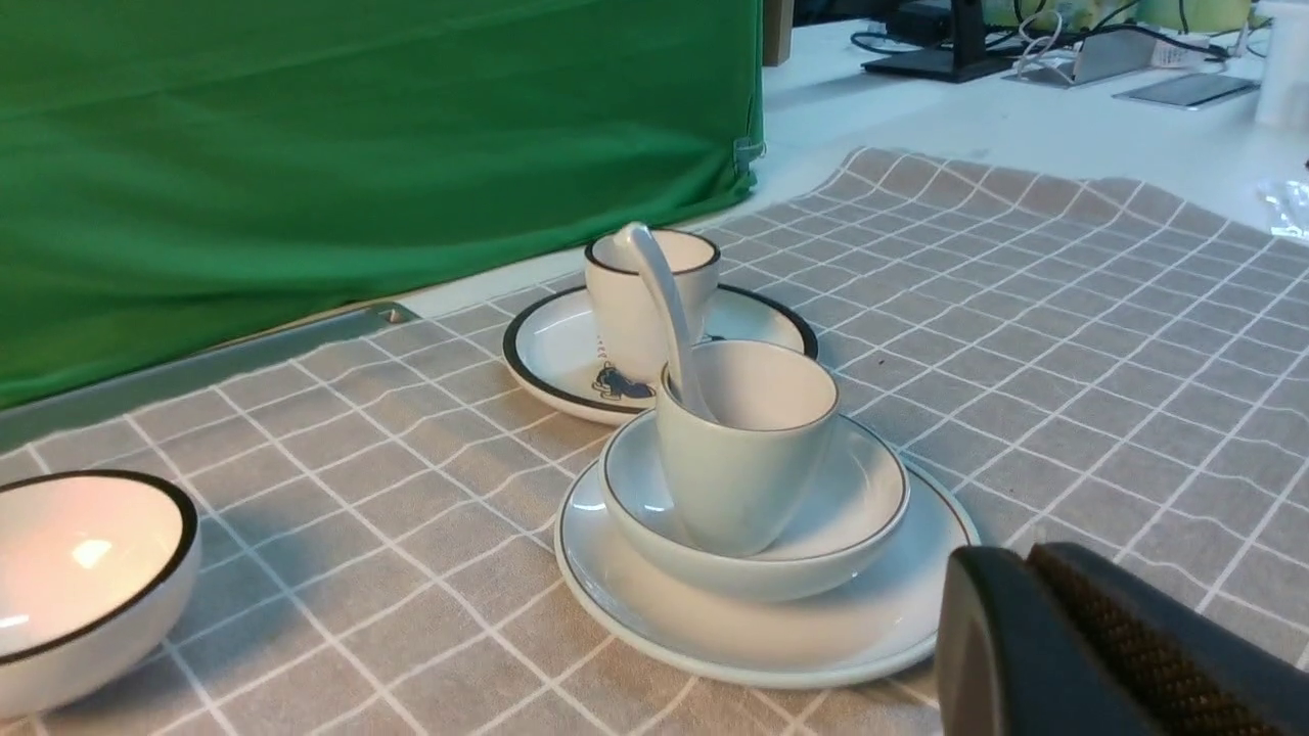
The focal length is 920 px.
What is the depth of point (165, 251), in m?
0.558
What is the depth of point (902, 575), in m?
0.390
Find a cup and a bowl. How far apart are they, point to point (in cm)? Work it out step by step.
Cup: at (742, 461), depth ≈ 35.1 cm
Bowl: at (102, 524), depth ≈ 36.7 cm
Difference across the image ≈ 25.3 cm
Depth difference = 36.7 - 35.1 = 1.6 cm
Straight-line distance = sqrt(difference across the image^2 + depth difference^2) = sqrt(25.3^2 + 1.6^2) = 25.4 cm
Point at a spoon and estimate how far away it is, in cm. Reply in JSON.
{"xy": [634, 238], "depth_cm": 35.6}
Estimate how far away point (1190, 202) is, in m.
0.837
